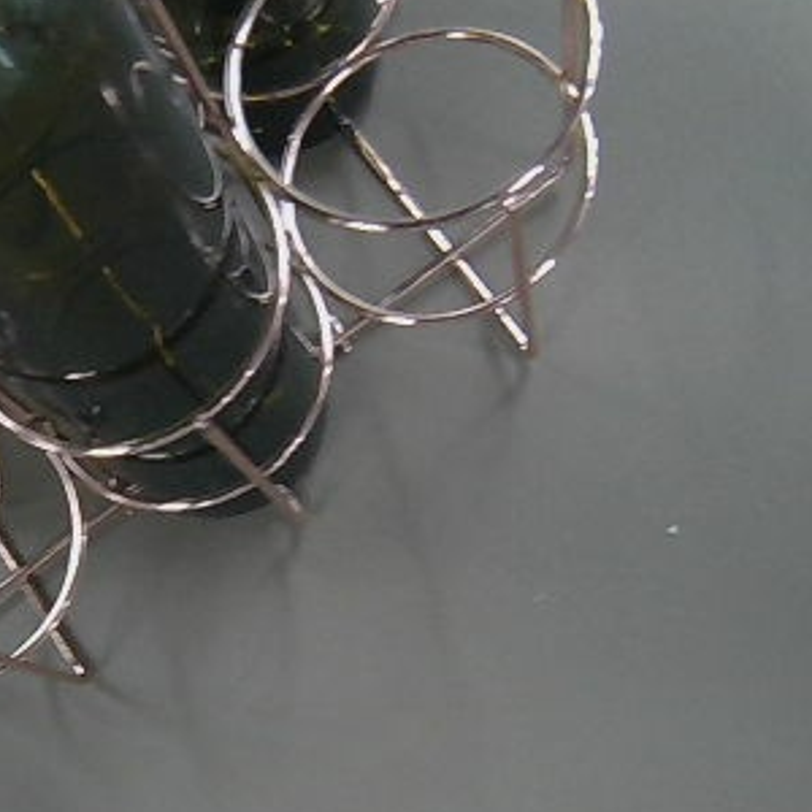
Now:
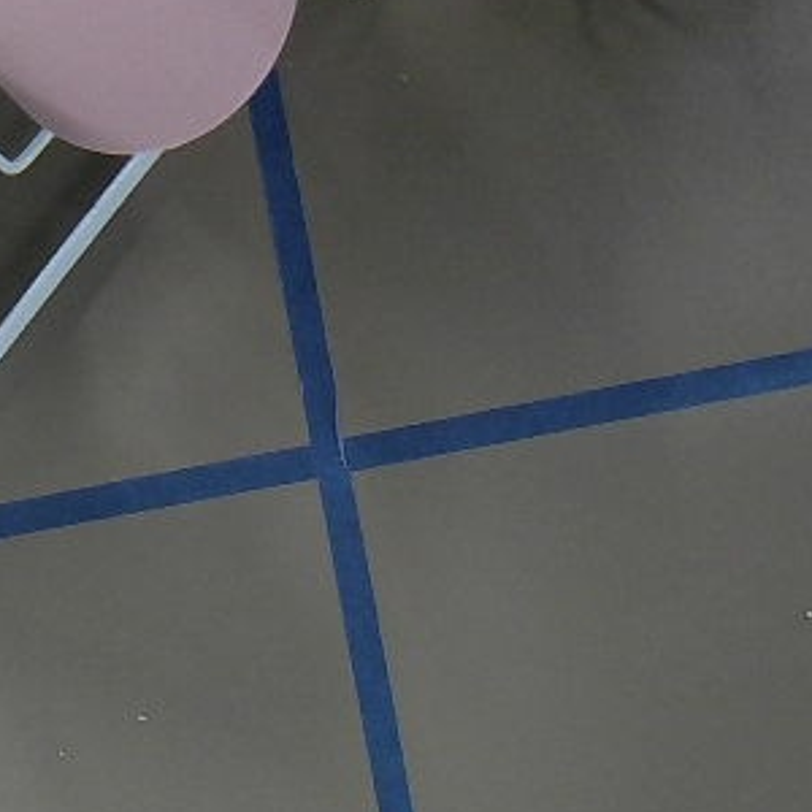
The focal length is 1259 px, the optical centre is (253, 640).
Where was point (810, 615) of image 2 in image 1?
out of view
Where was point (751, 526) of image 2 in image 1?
out of view
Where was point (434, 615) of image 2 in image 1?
out of view
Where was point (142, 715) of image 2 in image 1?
out of view
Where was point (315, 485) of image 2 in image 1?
out of view
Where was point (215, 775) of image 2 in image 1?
out of view
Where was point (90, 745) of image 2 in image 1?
out of view
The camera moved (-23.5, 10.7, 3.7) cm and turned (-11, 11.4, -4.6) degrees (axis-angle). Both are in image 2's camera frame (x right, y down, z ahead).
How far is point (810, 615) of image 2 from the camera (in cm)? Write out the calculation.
Match in image 1: out of view, so can't triangulate
Estimated depth ≈ 35.7 cm
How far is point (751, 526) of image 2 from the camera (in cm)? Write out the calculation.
Match in image 1: out of view, so can't triangulate
Estimated depth ≈ 35.6 cm
